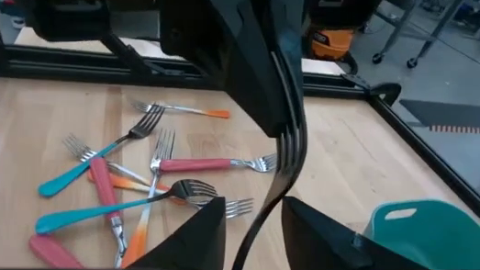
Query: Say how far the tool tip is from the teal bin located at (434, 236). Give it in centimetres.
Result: 35.4cm.
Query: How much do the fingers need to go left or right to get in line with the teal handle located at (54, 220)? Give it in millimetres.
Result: Left: 176mm.
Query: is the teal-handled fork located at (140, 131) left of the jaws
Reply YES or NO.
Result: YES.
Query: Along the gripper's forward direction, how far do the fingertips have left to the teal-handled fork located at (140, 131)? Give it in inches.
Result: 12.2in.
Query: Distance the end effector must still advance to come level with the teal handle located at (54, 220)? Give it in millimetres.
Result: 149mm.
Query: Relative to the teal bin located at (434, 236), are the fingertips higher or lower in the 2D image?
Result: Higher.
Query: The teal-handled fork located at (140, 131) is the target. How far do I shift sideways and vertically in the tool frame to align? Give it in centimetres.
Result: Left: 13.1cm / down: 6.1cm.
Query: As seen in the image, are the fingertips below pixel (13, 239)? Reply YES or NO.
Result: NO.
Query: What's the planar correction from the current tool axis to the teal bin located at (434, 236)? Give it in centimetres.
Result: Right: 24.1cm / down: 16.1cm.
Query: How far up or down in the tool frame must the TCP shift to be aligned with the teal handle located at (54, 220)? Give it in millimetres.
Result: Down: 104mm.
